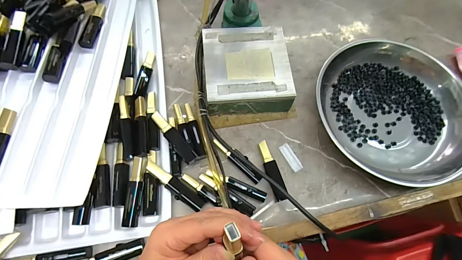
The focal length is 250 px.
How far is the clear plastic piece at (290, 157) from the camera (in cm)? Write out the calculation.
Opposite edges: (282, 144), (299, 170)
Physical size: about 4.4 cm
Apparent size = sqrt((299 - 282)^2 + (170 - 144)^2) = 31 px
Distance = focal length * physical size / apparent size = 250 * 4.4 / 31 = 35.5 cm
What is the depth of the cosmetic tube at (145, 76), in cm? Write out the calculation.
Opposite edges: (151, 51), (137, 96)
Physical size: about 7.1 cm
Apparent size = sqrt((151 - 137)^2 + (96 - 51)^2) = 47 px
Distance = focal length * physical size / apparent size = 250 * 7.1 / 47 = 37.8 cm
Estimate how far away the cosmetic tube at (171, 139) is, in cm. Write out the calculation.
Opposite edges: (153, 112), (192, 161)
Physical size: about 8.3 cm
Apparent size = sqrt((192 - 153)^2 + (161 - 112)^2) = 63 px
Distance = focal length * physical size / apparent size = 250 * 8.3 / 63 = 32.9 cm
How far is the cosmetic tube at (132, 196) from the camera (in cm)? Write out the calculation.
Opposite edges: (139, 156), (129, 227)
Physical size: about 8.8 cm
Apparent size = sqrt((139 - 129)^2 + (227 - 156)^2) = 72 px
Distance = focal length * physical size / apparent size = 250 * 8.8 / 72 = 30.6 cm
